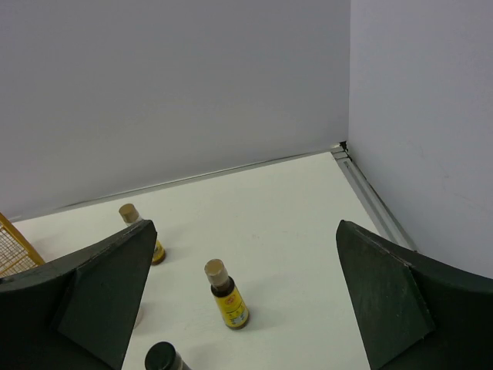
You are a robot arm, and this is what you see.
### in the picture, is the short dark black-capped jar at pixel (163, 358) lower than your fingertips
yes

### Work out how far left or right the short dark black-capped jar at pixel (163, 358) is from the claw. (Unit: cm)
left 10.2 cm

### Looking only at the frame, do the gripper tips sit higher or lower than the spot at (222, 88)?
lower

